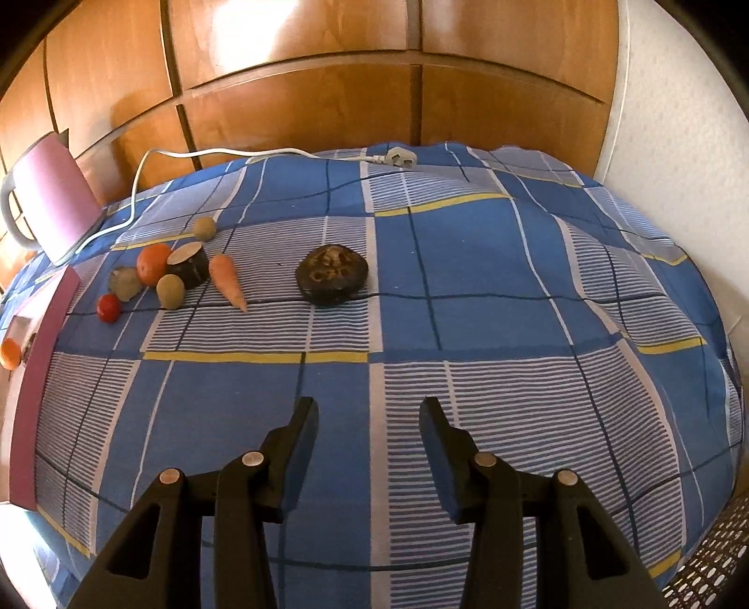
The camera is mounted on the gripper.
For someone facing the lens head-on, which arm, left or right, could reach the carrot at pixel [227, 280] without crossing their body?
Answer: right
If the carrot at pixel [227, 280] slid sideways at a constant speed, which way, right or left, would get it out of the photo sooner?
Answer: left
